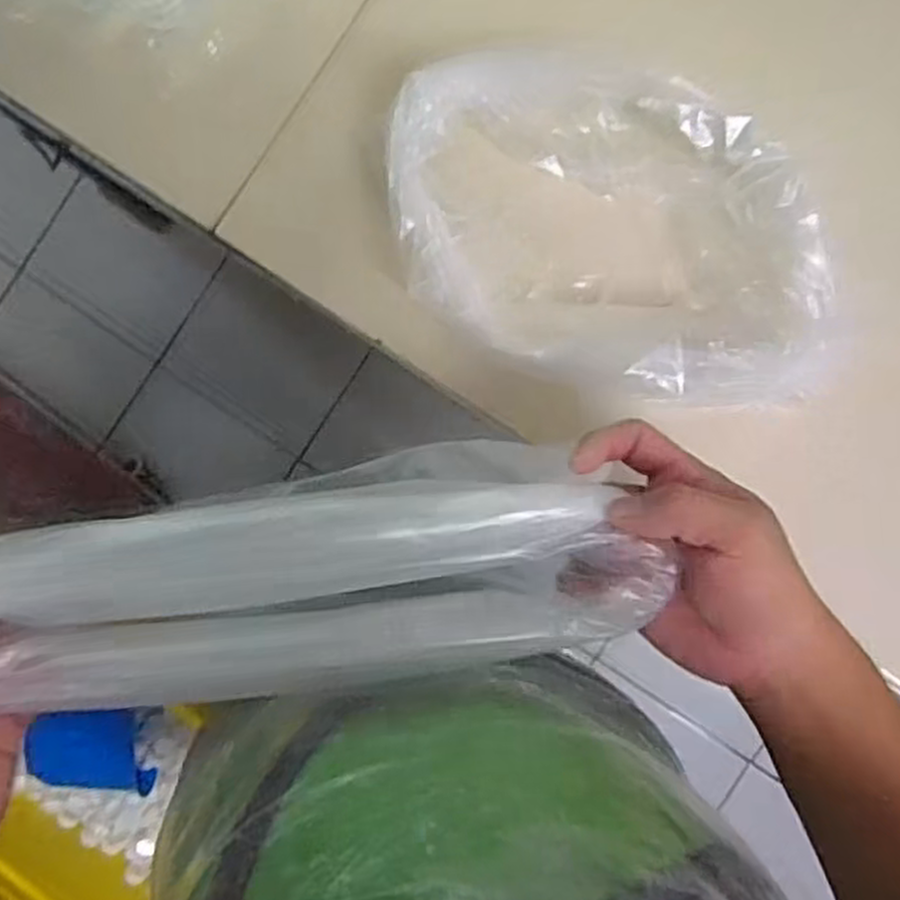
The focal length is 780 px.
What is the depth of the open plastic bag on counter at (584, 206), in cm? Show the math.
Endpoints: (392, 226), (824, 229)
Actual size: about 28.0 cm
Size in pixels = sqrt((824 - 392)^2 + (229 - 226)^2) = 432 px
Depth = focal length * actual size / size in pixels = 780 * 28.0 / 432 = 50.6 cm
